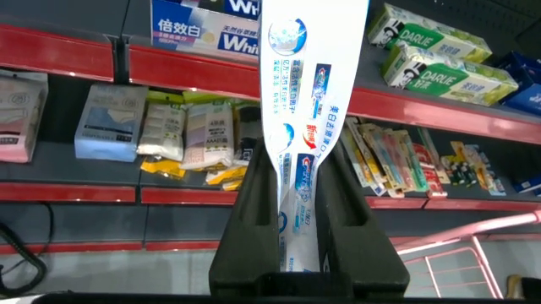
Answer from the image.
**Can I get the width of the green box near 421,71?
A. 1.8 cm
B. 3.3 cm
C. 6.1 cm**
C

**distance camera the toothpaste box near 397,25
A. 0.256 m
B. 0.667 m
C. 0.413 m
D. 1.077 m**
C

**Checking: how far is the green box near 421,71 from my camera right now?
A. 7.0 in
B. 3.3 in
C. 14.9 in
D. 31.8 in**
C

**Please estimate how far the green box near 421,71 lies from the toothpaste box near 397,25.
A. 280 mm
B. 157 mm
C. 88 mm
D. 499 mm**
C

